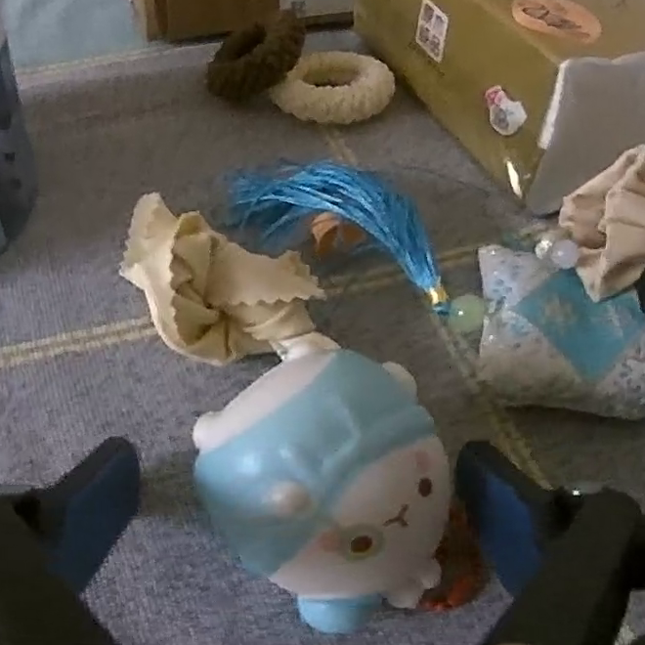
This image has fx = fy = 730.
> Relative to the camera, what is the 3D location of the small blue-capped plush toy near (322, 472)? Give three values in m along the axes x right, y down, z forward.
(0.004, 0.032, 0.117)
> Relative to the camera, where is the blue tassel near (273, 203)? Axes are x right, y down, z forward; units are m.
(-0.008, -0.023, 0.217)
